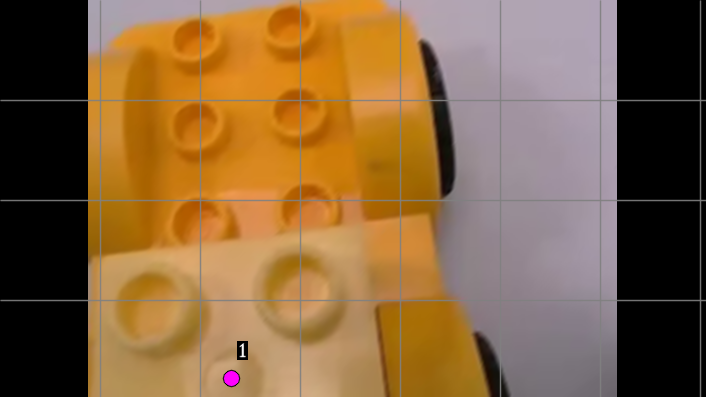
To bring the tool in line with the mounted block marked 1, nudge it left.
